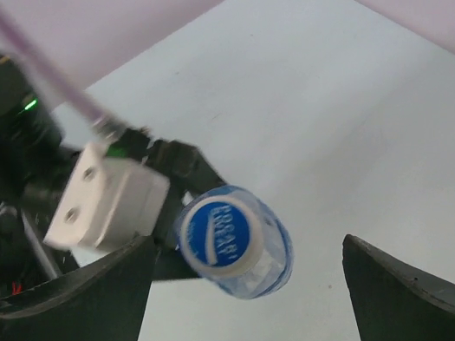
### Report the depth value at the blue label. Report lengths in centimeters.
12.1 centimeters

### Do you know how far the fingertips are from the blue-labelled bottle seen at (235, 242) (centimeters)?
2.9 centimeters

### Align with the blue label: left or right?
Left

